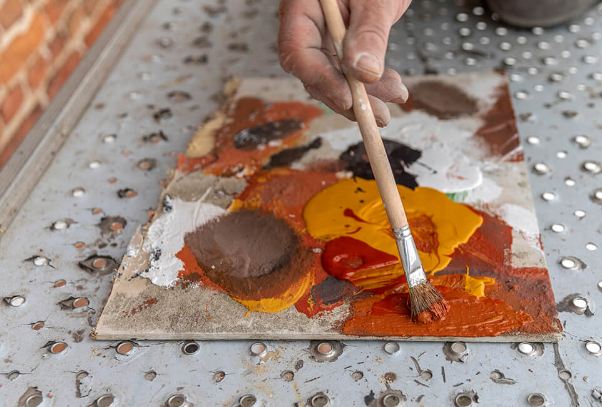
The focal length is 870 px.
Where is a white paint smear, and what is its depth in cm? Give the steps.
Location: (174, 237)
Opposite edges: (149, 278), (201, 199)
Apparent span = sqrt((201 - 149)^2 + (278 - 199)^2) = 95 px
Real span ≈ 6.4 cm
Depth = focal length * real span / apparent span = 870 * 6.4 / 95 = 58.6 cm
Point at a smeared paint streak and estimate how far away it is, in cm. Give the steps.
Location: (452, 325)
Opposite edges: (345, 323), (530, 317)
Apparent span = sqrt((530 - 345)^2 + (323 - 317)^2) = 185 px
Real span ≈ 11.0 cm
Depth = focal length * real span / apparent span = 870 * 11.0 / 185 = 51.7 cm
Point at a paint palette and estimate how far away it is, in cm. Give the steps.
Location: (330, 225)
Opposite edges: (124, 256), (530, 203)
Apparent span = sqrt((530 - 124)^2 + (256 - 203)^2) = 409 px
Real span ≈ 27.2 cm
Depth = focal length * real span / apparent span = 870 * 27.2 / 409 = 57.9 cm
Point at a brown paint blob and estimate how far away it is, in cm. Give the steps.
Location: (250, 253)
Opposite edges: (184, 240), (309, 266)
Apparent span = sqrt((309 - 184)^2 + (266 - 240)^2) = 128 px
Real span ≈ 8.3 cm
Depth = focal length * real span / apparent span = 870 * 8.3 / 128 = 56.4 cm
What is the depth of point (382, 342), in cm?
51.1
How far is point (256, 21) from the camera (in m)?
0.846
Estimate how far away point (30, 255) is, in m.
0.572
